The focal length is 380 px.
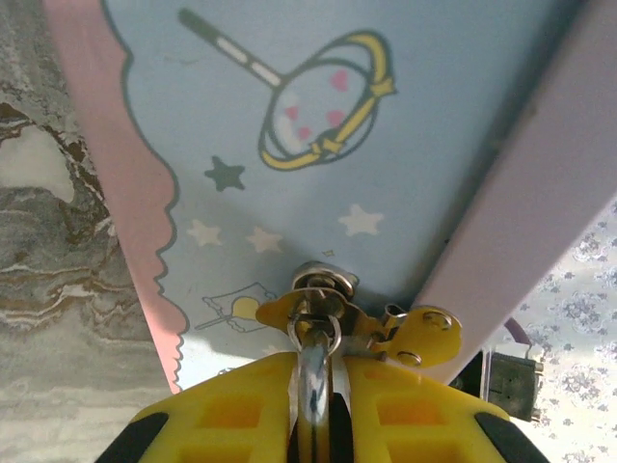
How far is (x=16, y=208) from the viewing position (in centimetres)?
9.5

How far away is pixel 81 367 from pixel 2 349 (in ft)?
0.079

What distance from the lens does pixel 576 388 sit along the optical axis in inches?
23.36

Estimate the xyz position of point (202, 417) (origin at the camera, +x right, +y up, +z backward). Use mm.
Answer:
(-19, -32, -66)

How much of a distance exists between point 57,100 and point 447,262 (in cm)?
11.0

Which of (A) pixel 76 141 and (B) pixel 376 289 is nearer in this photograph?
(B) pixel 376 289

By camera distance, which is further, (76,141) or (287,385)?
(76,141)

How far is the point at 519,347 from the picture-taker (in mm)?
169

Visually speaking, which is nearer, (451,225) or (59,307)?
(451,225)

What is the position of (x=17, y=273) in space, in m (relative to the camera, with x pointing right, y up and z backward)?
(-0.076, -0.011, -0.096)

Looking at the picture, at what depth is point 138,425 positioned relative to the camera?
60mm

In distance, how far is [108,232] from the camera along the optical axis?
12.0 cm

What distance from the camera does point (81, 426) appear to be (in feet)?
0.375

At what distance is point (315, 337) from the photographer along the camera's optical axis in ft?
0.234

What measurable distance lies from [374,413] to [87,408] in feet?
0.325

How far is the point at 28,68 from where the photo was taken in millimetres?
96

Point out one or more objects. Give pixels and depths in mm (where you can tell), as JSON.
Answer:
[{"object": "padlock", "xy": [317, 387], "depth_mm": 62}, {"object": "yellow hasp", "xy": [424, 333]}, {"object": "tin", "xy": [386, 145]}]

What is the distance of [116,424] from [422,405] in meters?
0.109
